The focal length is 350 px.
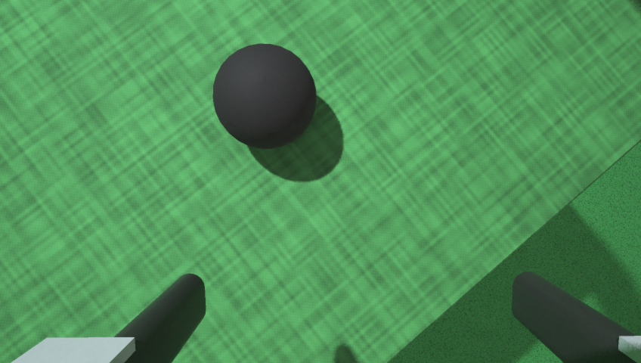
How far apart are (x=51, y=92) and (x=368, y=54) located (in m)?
0.236

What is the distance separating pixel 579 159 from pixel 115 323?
1.194 ft

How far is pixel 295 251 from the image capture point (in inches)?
10.15

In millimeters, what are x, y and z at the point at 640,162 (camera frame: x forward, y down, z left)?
(1175, -61, -1061)

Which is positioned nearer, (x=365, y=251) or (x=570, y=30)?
(x=365, y=251)

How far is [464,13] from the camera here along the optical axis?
0.920ft

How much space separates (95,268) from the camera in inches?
9.83

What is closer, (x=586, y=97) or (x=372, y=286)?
(x=372, y=286)

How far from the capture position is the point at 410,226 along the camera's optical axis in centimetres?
26.4

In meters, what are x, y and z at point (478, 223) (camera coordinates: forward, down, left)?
(0.266, 0.032, -0.119)

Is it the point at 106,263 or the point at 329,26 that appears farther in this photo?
the point at 329,26

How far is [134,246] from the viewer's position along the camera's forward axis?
25.2cm

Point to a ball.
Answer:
[264, 96]

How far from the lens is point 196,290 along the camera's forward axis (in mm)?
118

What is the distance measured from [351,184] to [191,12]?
0.178 m

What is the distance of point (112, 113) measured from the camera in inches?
10.22

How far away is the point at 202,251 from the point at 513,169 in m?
0.241

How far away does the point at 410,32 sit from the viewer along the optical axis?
0.277 metres
